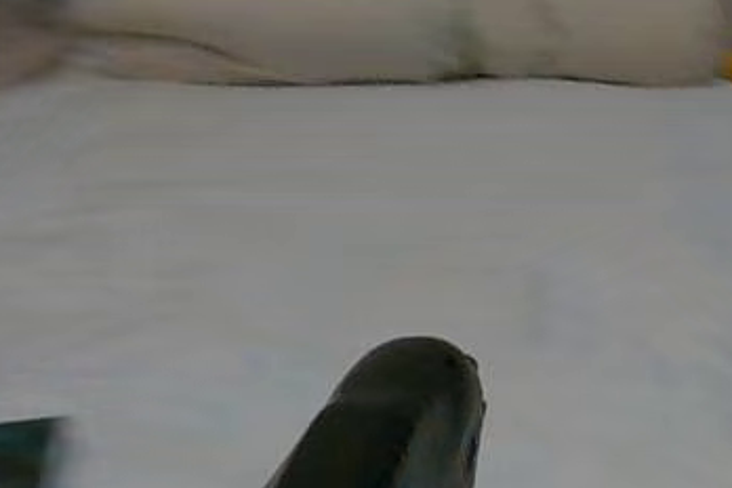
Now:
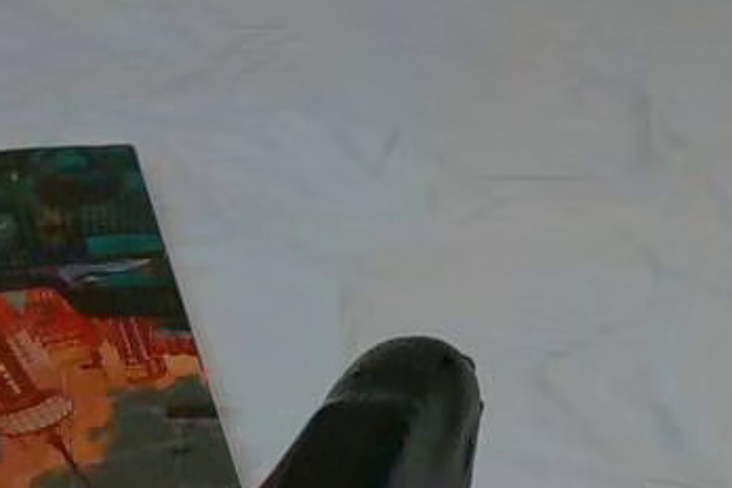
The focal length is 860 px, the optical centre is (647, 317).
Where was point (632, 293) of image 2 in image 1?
[517, 457]
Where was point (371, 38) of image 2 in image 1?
[283, 263]
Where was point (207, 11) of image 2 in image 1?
[131, 263]
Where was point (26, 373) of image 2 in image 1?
out of view
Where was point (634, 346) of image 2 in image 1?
out of view
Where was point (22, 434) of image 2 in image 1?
out of view
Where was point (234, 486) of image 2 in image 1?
out of view
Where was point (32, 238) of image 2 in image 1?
out of view
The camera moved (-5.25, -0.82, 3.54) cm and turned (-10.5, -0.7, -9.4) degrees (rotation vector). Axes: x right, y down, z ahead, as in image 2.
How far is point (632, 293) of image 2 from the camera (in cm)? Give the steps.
Match in image 1: (517, 457)
Lens distortion: small
Corrected for the turn = (517, 457) rotated by (10.5, 0.7, 9.4) degrees = (521, 277)
Parallax in x = 521 - 632 = -111 px
Pixels from centre = 521 - 647 = -126 px
Depth = (focal length × move right - pixels from centre × move ahead) / parallax = (860 × (-5.25) - (-126) × 3.54) / (-111) = (-4515 - (-446.04)) / (-111) = -4068.96 / (-111) = 36.7 cm
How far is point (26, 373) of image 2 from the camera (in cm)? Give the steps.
Match in image 1: out of view, so can't triangulate
Depth ≈ 25.9 cm
